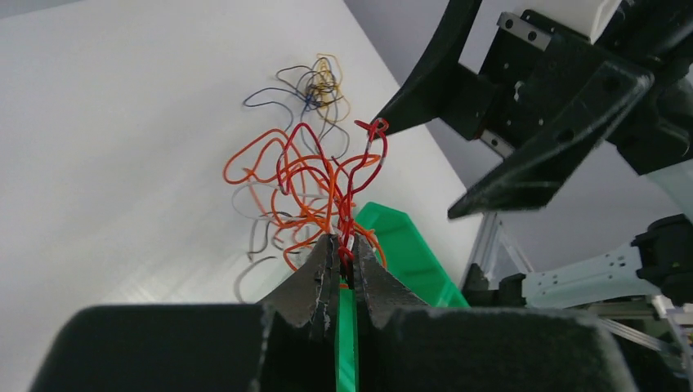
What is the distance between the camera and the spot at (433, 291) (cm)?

around 56 cm

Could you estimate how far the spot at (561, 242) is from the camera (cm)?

around 90 cm

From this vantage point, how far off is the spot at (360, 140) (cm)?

around 64 cm

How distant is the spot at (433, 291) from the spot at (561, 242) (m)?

around 0.53 m

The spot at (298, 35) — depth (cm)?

around 60 cm

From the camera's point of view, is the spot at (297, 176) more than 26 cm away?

yes

